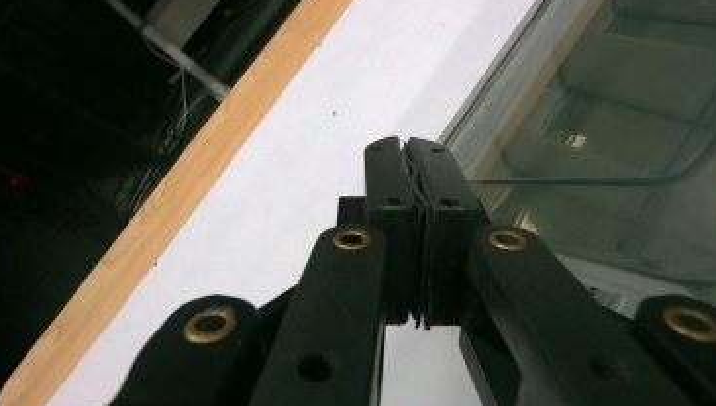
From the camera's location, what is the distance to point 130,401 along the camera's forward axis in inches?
1.93

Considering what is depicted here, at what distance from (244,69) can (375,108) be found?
5.134 feet

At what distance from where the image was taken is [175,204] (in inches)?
14.32

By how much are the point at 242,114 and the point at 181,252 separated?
13.4cm

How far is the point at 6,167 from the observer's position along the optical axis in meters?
1.525

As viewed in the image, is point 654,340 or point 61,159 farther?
point 61,159

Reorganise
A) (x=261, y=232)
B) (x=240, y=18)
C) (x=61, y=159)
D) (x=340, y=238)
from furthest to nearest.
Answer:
(x=240, y=18)
(x=61, y=159)
(x=261, y=232)
(x=340, y=238)

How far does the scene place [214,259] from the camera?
281mm

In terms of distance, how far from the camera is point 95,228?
1.480 m

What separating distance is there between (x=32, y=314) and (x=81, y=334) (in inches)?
38.37

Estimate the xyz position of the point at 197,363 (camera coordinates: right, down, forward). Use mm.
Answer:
(-20, 20, 55)

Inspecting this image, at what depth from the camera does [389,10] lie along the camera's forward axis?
0.298 m

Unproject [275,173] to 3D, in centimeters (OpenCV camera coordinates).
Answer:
(-5.5, -2.0, 28.6)

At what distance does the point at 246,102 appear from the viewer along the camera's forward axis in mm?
378

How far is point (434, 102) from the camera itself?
240mm

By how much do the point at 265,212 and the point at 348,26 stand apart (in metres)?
0.152

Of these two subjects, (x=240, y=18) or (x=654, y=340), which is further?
(x=240, y=18)
